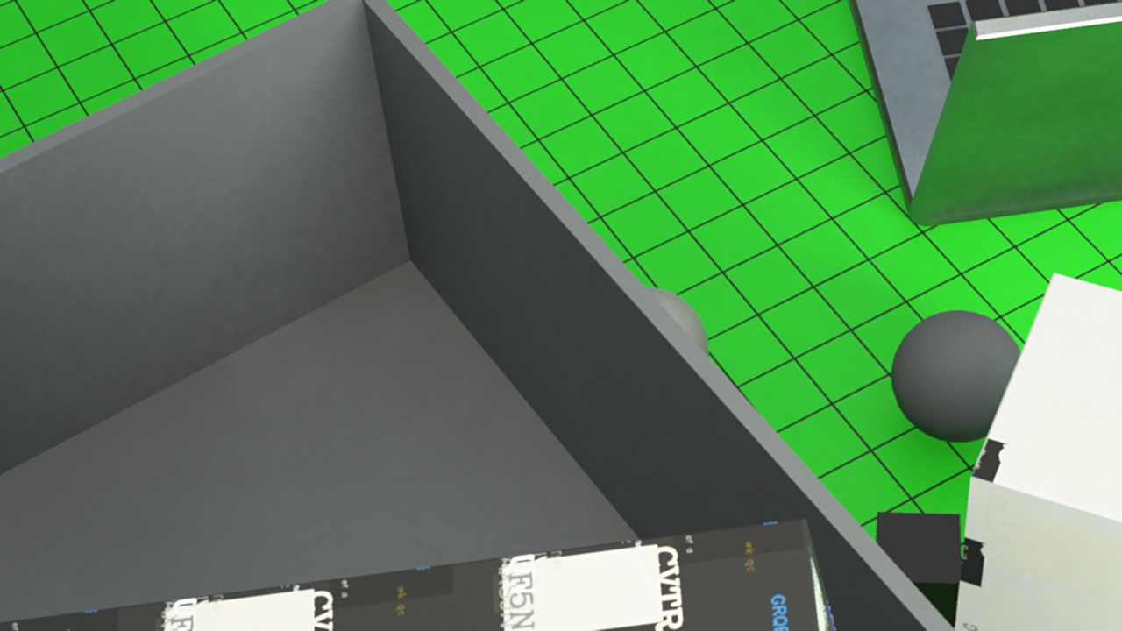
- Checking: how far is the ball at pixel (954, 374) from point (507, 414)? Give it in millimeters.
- 199 mm
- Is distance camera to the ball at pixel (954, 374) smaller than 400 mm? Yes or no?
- No
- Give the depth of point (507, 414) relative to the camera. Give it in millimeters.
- 1060 mm
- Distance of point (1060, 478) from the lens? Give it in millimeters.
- 814 mm
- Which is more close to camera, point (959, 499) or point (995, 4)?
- Point (959, 499)
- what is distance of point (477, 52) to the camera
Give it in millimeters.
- 1211 mm
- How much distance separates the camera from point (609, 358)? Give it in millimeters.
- 934 mm
